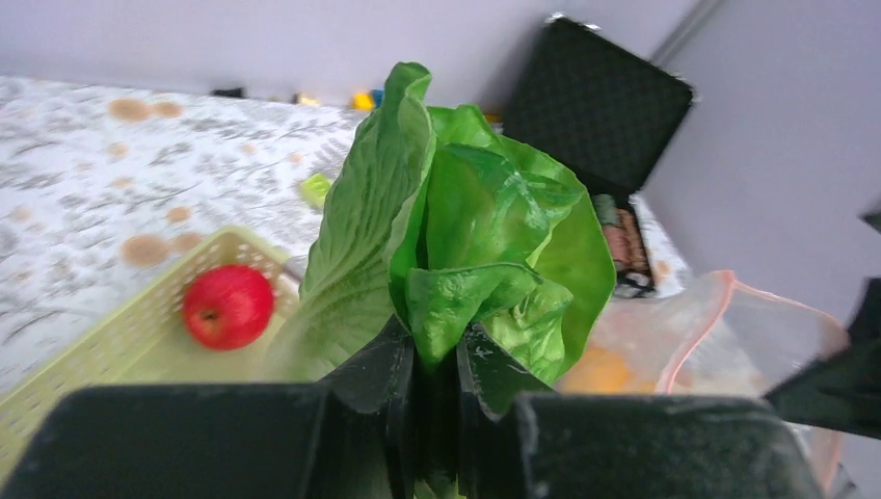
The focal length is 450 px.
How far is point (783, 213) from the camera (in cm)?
74.0
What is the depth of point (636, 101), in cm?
74.1
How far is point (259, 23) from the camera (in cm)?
55.4
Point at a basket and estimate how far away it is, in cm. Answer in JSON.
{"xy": [138, 348], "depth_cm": 36.7}
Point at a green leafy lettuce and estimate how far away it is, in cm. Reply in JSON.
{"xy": [460, 241], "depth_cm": 10.9}
